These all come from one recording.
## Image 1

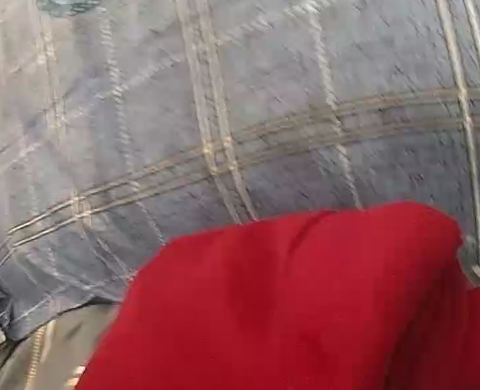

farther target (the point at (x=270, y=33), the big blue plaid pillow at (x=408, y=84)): the point at (x=270, y=33)
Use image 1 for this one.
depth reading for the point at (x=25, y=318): 18.4 in
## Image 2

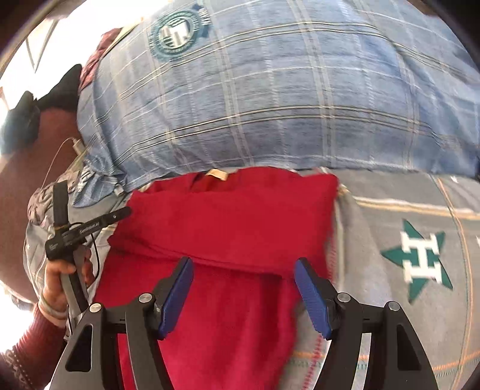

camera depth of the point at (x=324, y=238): 6.8 in
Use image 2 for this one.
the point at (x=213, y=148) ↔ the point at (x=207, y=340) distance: 12.6 in
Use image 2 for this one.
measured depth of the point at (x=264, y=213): 8.3 in
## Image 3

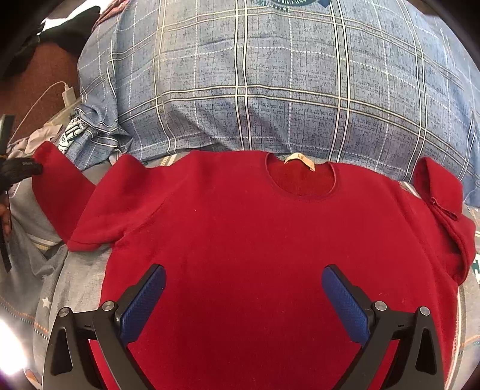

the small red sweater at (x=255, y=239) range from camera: 6.3 in
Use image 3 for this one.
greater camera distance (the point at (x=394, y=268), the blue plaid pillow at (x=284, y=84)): the blue plaid pillow at (x=284, y=84)
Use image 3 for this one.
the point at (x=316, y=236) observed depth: 6.1 in
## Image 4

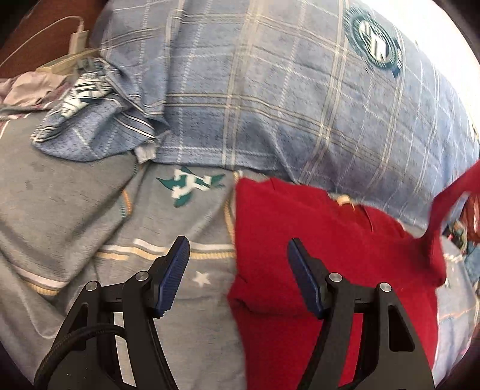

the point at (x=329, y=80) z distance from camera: 8.7 in
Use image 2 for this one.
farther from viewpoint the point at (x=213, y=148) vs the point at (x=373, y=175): the point at (x=213, y=148)
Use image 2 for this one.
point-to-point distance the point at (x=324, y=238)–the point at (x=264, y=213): 2.9 in
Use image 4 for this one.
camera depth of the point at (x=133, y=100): 7.8 in
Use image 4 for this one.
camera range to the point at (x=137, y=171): 9.7 in
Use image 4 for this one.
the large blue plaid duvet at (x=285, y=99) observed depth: 9.4 in
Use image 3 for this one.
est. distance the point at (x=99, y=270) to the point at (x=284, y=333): 7.6 in
